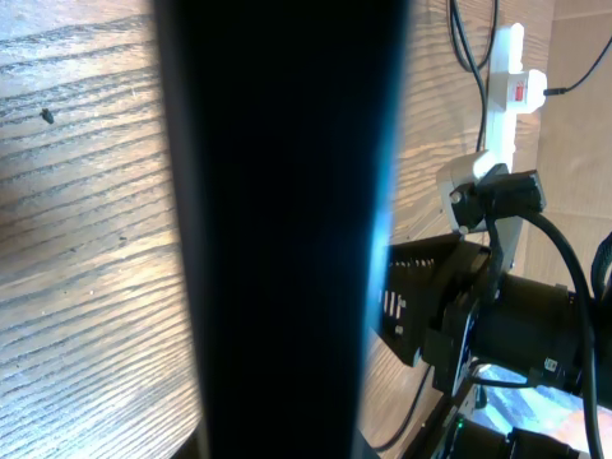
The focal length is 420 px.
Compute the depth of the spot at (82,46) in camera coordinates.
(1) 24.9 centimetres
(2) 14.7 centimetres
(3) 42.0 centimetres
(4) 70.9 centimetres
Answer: 2
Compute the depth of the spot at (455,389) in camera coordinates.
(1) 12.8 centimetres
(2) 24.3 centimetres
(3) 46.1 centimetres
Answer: 2
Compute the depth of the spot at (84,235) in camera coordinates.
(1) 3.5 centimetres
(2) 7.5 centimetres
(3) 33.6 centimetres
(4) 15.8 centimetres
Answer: 4
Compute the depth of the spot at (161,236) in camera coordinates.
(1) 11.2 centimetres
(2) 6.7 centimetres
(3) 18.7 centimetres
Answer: 3
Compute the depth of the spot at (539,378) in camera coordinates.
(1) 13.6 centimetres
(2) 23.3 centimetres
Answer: 2
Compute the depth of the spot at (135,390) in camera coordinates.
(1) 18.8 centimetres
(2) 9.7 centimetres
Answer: 1
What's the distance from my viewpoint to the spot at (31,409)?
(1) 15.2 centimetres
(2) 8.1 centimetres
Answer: 1
